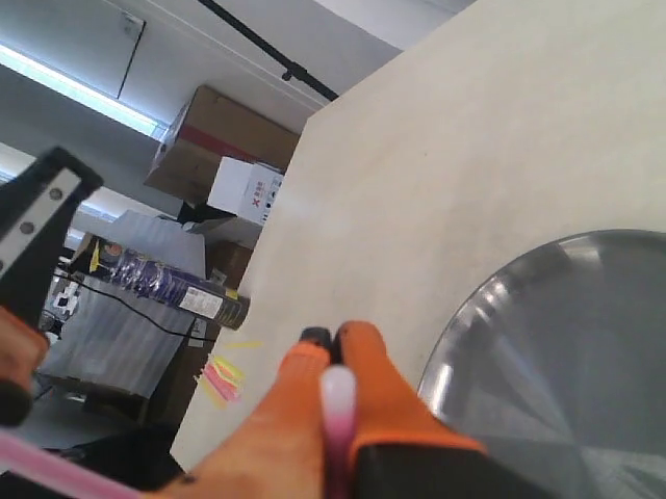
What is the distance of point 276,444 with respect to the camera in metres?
0.07

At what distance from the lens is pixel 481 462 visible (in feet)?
0.23

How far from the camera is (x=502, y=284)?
0.36 m

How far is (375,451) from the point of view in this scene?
7.1cm

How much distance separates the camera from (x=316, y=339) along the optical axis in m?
0.11

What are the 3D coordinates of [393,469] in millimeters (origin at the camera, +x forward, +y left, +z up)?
(65, -8, -31)

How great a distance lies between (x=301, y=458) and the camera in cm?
6.7

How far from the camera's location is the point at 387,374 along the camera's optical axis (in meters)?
0.09

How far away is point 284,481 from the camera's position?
0.06 m

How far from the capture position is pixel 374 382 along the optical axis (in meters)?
0.09
